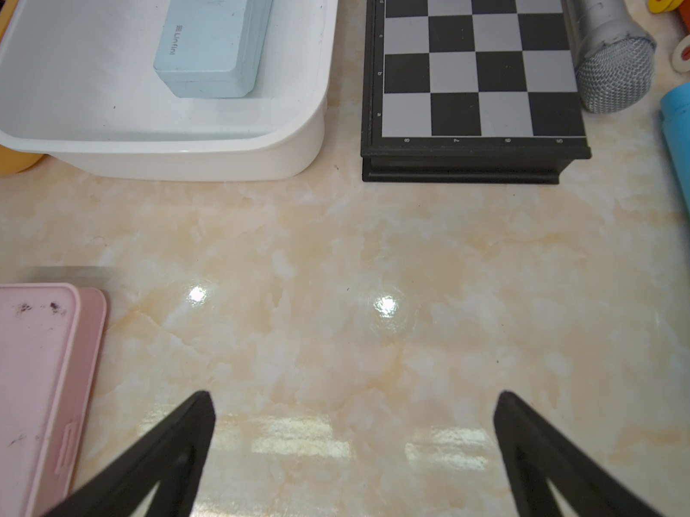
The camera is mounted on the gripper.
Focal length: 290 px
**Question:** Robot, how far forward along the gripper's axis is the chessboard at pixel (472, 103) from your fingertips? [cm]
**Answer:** The chessboard at pixel (472, 103): 17.9 centimeters.

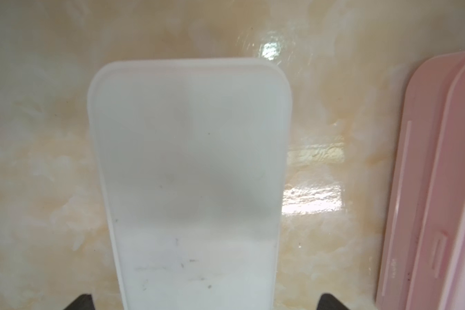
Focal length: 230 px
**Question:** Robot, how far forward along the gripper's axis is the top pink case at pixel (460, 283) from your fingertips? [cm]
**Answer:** The top pink case at pixel (460, 283): 2.7 centimeters.

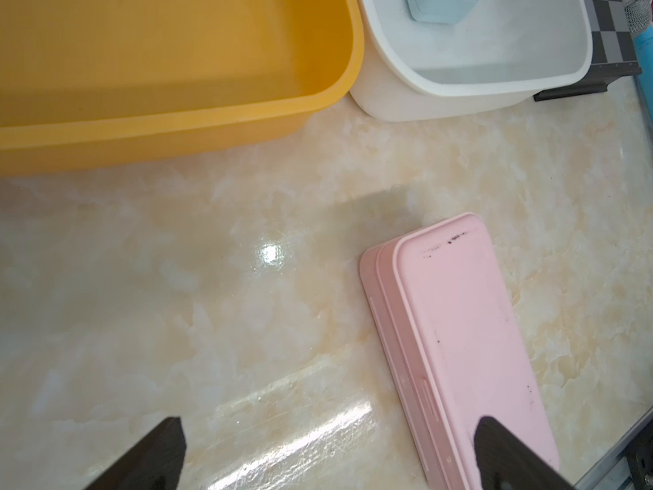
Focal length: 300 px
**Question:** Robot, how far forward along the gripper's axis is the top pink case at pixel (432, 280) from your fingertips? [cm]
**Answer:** The top pink case at pixel (432, 280): 11.0 centimeters.

